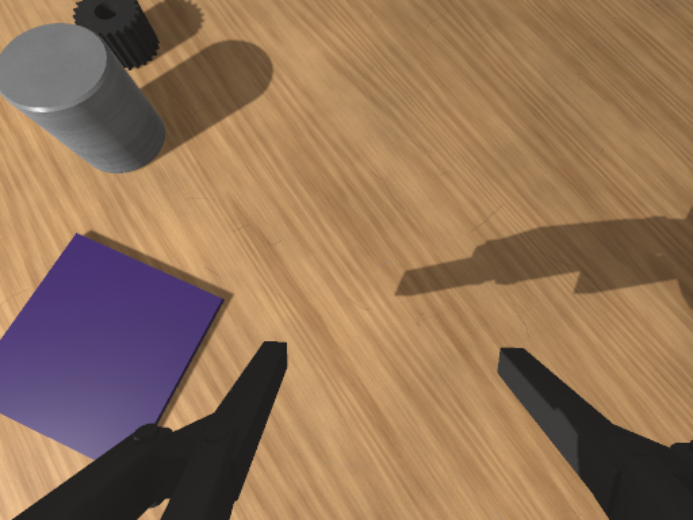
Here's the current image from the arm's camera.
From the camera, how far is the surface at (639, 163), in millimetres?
205 millimetres

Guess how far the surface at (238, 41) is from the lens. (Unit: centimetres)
21 centimetres

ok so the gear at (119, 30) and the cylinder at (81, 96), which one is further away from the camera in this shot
the gear

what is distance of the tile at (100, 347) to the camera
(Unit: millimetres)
157 millimetres

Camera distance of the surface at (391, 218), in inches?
7 inches

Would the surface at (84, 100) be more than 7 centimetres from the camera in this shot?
yes

